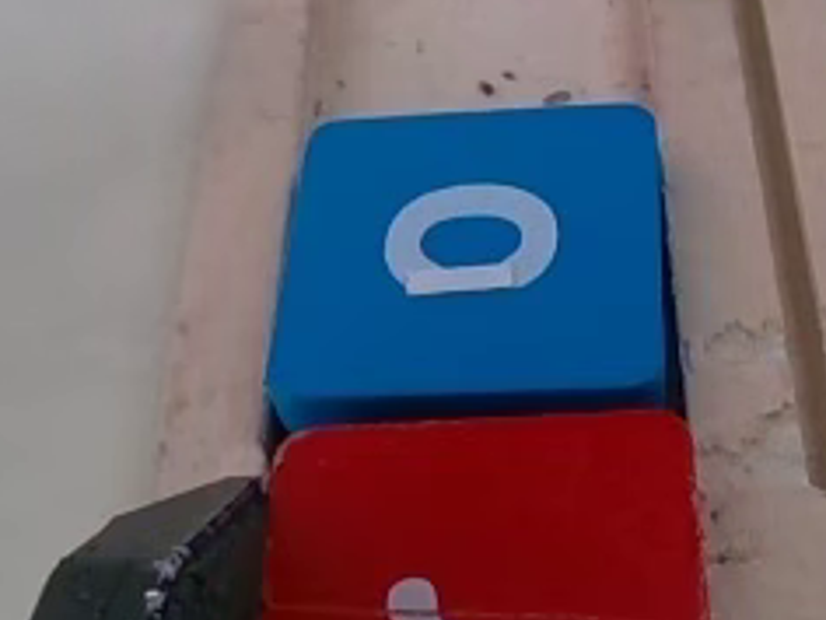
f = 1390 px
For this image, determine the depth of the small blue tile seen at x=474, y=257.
11.6 cm

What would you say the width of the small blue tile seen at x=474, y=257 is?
3.2 cm

